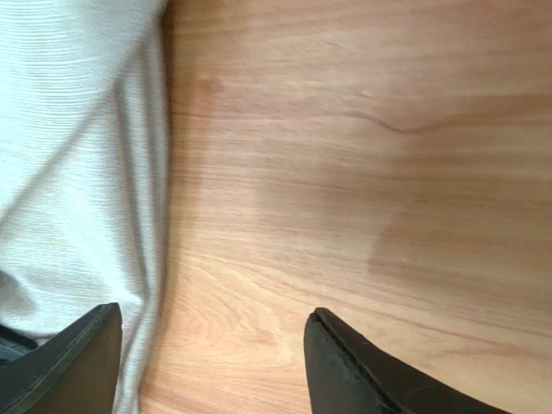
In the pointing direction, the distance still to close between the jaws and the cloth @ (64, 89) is 7 centimeters.
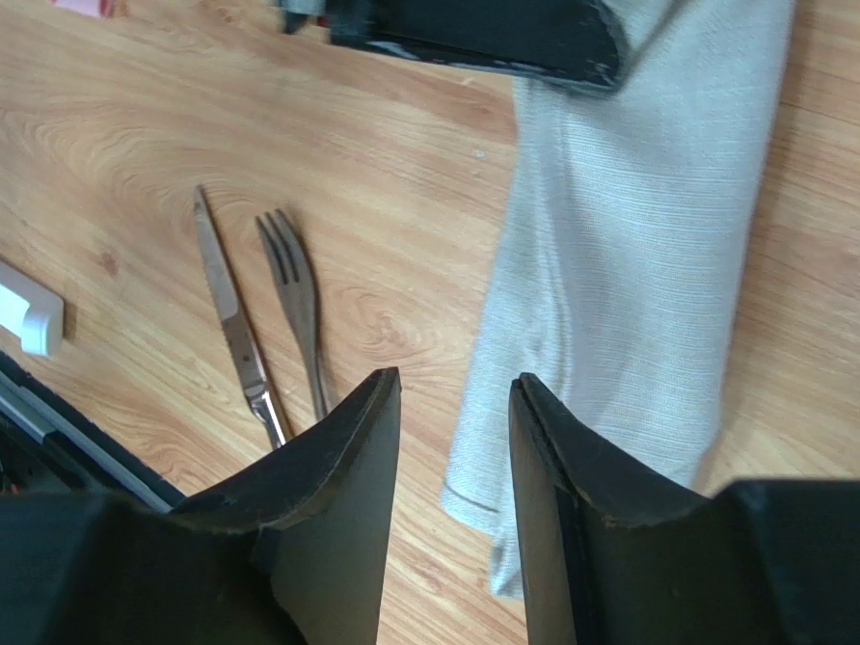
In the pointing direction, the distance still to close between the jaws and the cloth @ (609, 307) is 6 centimeters.
